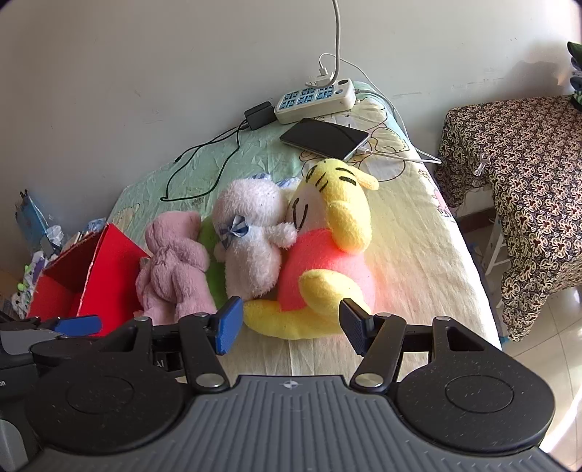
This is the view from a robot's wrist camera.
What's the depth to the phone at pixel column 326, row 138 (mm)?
425 millimeters.

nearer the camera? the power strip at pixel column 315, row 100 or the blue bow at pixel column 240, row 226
The blue bow.

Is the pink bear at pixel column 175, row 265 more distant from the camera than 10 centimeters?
Yep.

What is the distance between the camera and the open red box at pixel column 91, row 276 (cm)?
26.1 centimeters.

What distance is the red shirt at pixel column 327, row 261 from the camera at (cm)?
20.6 centimeters.

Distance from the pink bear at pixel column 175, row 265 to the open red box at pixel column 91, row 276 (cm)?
12.7 centimeters.

